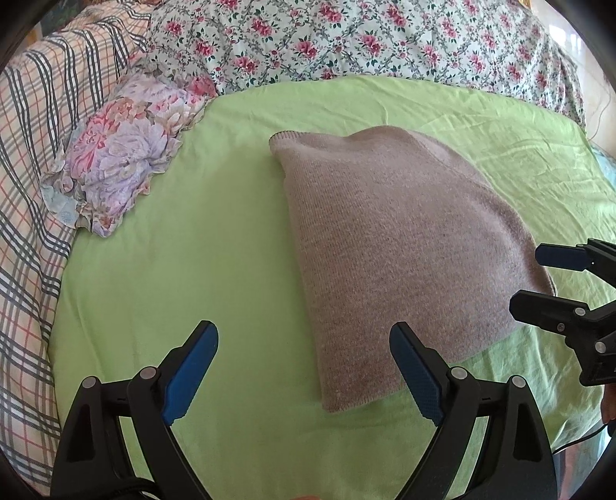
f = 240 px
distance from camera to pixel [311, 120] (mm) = 374
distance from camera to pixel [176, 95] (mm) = 398
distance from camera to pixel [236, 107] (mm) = 423
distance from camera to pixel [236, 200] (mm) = 294
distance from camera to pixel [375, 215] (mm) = 167
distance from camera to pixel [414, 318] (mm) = 140
